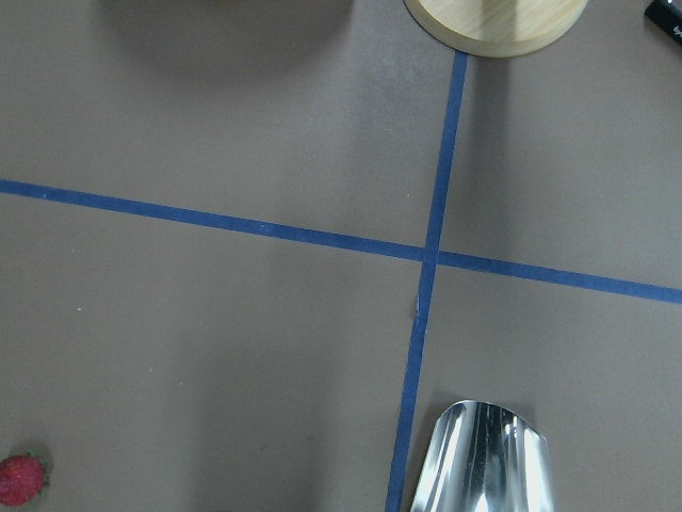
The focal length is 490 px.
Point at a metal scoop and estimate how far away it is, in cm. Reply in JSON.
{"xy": [485, 459], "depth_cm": 31.8}
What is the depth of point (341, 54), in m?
0.373
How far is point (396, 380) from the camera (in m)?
0.340
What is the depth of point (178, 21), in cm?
38.0
